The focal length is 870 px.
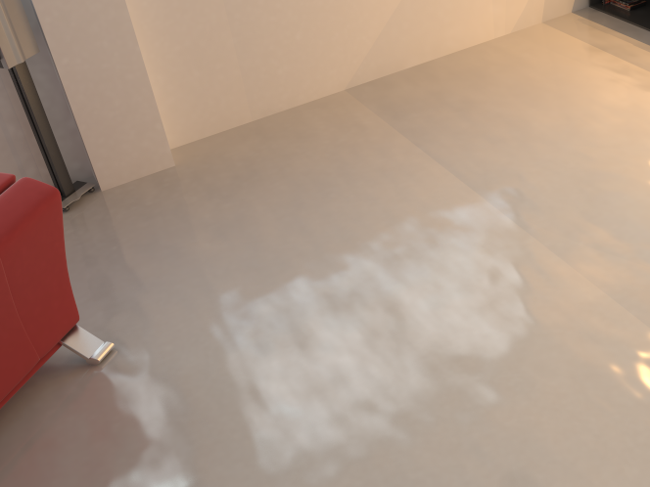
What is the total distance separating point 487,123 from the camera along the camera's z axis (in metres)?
4.55

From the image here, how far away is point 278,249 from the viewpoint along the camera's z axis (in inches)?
154

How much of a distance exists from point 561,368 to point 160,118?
251cm

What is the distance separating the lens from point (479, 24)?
17.5ft

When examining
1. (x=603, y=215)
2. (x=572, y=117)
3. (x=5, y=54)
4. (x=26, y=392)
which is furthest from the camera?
(x=572, y=117)

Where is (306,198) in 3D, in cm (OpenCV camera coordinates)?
(-9, -22, 424)

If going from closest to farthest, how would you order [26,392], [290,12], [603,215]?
[26,392]
[603,215]
[290,12]

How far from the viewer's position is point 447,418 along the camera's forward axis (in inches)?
116

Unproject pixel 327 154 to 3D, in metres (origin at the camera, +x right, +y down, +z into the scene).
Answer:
(0.01, -0.47, 4.55)

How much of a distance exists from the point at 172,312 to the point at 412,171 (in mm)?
1378

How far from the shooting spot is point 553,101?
15.2 ft

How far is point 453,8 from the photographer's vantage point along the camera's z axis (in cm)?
519

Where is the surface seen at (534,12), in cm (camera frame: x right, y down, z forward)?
(135, -149, 546)

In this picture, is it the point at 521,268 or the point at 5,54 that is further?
the point at 5,54

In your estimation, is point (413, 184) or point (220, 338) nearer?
point (220, 338)

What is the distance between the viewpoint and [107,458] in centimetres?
308

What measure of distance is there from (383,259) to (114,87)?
1672 mm

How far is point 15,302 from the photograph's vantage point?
3186 millimetres

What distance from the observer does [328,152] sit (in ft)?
15.0

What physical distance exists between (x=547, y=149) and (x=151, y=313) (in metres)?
2.05

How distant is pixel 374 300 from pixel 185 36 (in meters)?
1.95

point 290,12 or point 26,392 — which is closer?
point 26,392

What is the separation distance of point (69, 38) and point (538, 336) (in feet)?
8.48
